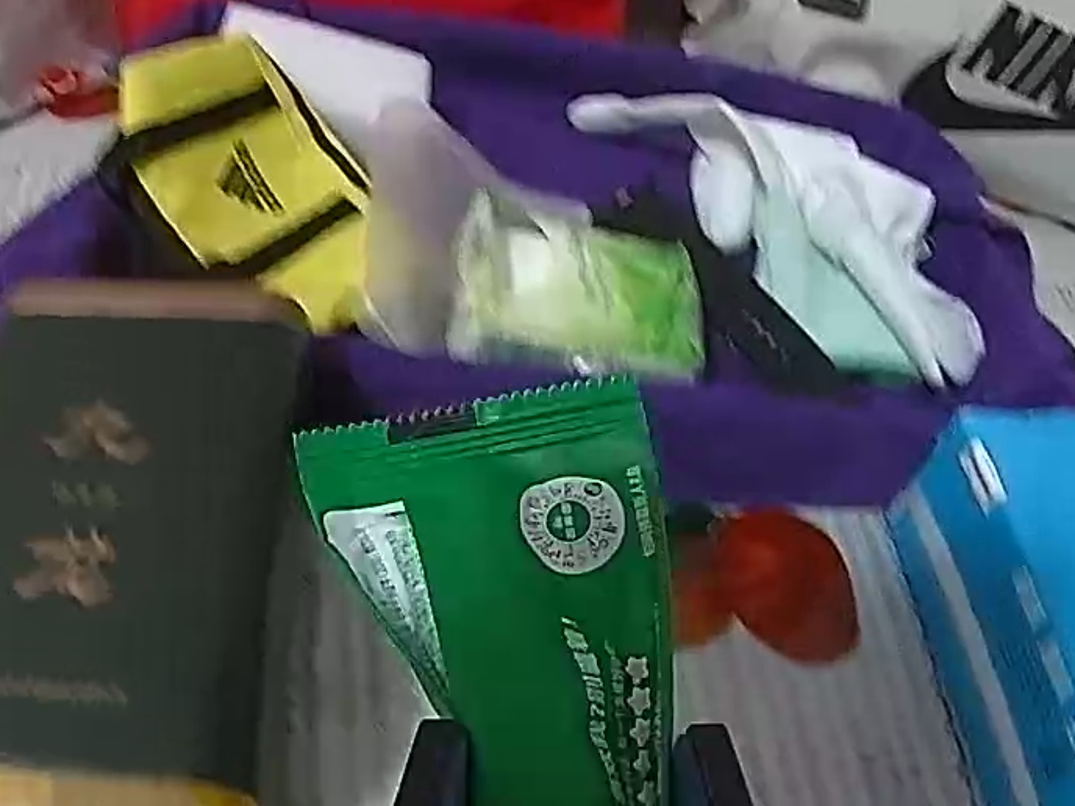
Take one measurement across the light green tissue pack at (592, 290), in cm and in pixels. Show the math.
Real span ~ 7.7 cm
Endpoints: (456, 273), (701, 305)
Span in pixels = sqrt((701 - 456)**2 + (305 - 273)**2) = 247 px
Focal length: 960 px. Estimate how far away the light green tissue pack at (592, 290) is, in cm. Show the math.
Depth = focal length * real span / span in pixels = 960 * 7.7 / 247 = 29.9 cm
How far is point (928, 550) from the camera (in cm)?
26.9
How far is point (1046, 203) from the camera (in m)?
0.438
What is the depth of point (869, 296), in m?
0.317
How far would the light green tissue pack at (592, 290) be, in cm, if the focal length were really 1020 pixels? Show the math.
Depth = focal length * real span / span in pixels = 1020 * 7.7 / 247 = 31.8 cm
